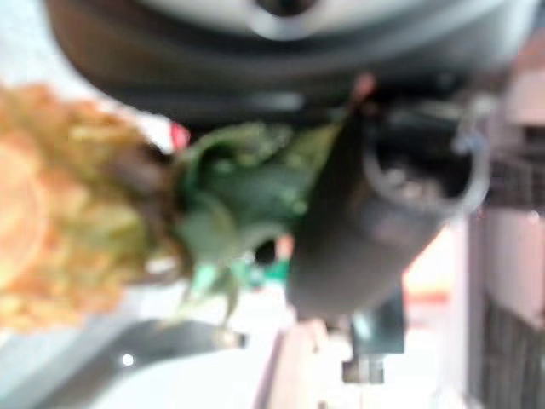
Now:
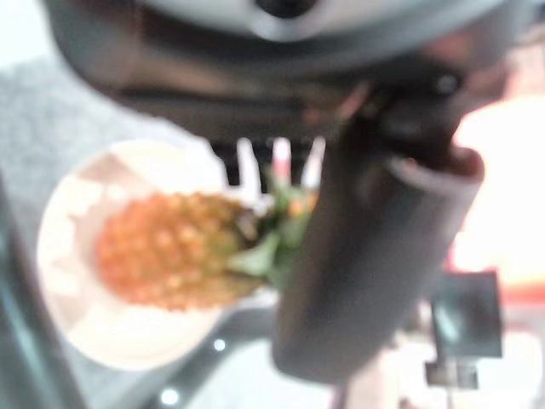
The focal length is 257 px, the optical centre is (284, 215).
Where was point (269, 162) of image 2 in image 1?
moved
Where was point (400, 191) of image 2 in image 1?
on the gripper
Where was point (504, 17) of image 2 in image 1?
on the gripper
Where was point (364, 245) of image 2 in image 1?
on the gripper
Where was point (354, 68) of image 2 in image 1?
on the gripper
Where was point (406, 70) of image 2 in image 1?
on the gripper
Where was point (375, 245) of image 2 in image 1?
on the gripper
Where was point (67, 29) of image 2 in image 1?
on the gripper
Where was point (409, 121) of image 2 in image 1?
on the gripper
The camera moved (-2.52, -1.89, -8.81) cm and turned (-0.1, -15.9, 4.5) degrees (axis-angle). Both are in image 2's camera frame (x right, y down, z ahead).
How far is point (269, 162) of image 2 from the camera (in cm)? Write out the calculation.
In image 1: it moved, so can't triangulate
Depth ~ 12.7 cm
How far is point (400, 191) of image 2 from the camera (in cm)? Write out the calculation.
In image 1: it moves with the camera, so can't triangulate
Depth ~ 4.8 cm
